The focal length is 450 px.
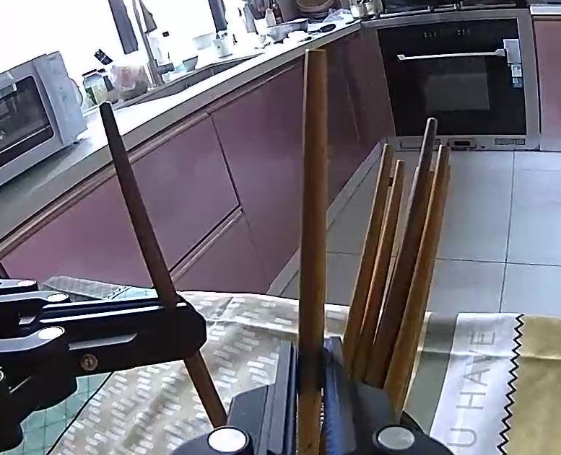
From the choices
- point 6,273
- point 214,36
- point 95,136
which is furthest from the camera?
point 214,36

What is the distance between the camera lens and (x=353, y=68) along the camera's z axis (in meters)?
2.281

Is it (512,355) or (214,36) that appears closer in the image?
(512,355)

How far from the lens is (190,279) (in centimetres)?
119.4

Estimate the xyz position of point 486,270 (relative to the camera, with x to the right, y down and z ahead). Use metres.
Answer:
(0.734, 0.148, 1.458)

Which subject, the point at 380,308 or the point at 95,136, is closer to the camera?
the point at 380,308

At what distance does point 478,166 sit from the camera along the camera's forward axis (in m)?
2.137

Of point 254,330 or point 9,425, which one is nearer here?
point 9,425

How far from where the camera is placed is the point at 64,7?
4.845 ft

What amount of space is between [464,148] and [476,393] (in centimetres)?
232.8

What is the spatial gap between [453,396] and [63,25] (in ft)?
5.963

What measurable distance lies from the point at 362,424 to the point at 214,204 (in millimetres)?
1221

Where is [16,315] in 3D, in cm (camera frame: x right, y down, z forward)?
(-9.7, 3.1, 14.0)

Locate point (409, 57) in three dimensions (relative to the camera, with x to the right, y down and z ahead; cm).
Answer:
(67.2, -91.0, 216.2)

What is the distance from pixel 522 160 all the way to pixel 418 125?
2.055 ft

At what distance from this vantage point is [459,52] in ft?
6.706

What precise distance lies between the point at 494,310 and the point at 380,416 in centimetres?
138.6

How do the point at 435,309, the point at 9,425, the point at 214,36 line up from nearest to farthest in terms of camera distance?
the point at 9,425, the point at 435,309, the point at 214,36

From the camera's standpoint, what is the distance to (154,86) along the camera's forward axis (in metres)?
1.670

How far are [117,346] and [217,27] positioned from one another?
2.538 m

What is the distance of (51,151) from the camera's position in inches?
39.00

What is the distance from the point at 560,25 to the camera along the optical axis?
66.71 inches

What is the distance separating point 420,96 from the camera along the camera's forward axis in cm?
230.0
